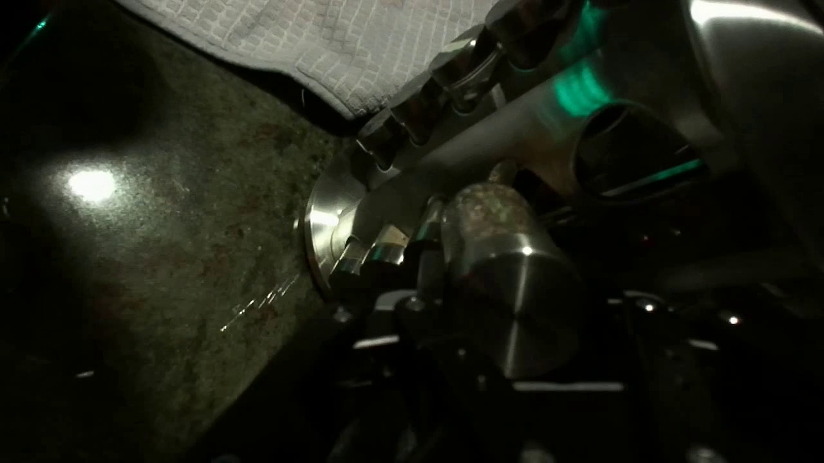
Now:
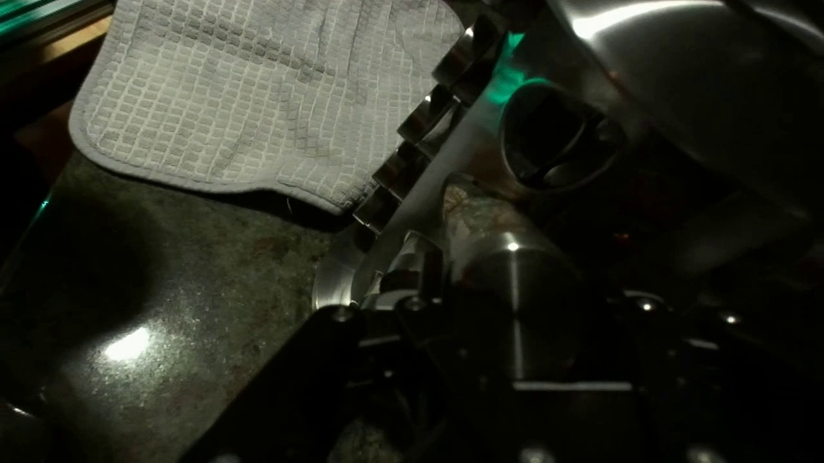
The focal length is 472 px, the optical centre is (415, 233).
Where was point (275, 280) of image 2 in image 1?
[272, 170]
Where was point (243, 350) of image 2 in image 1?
[227, 231]
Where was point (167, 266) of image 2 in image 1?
[165, 126]
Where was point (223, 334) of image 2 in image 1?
[210, 210]
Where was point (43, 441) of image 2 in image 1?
[15, 269]
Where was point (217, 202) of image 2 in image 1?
[228, 72]
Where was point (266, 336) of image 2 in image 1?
[252, 223]
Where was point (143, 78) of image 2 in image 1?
out of view
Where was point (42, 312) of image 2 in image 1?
[27, 140]
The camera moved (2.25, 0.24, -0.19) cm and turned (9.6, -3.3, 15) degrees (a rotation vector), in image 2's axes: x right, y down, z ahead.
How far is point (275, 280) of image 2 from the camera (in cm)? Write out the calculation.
Match in image 1: (272, 170)
Lens distortion: small
With the camera's turn undone = (272, 170) rotated by (-9.6, 3.3, -15) degrees = (300, 284)
Disparity in x = 300 - 275 = 25 px
Pixels from centre = 300 - 415 = -115 px
Depth = (focal length * move right - pixels from centre * move ahead) / disparity = (472 * 2.25 - (-115) * (-0.19)) / 25 = (1062 - 21.85) / 25 = 1040.15 / 25 = 41.6 cm
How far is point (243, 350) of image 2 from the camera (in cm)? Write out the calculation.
Match in image 1: (227, 231)
Lens distortion: small
With the camera's turn undone = (227, 231) rotated by (-9.6, 3.3, -15) degrees = (270, 355)
Disparity in x = 270 - 243 = 27 px
Pixels from centre = 270 - 415 = -145 px
Depth = (focal length * move right - pixels from centre * move ahead) / disparity = (472 * 2.25 - (-145) * (-0.19)) / 27 = (1062 - 27.55) / 27 = 1034.45 / 27 = 38.3 cm
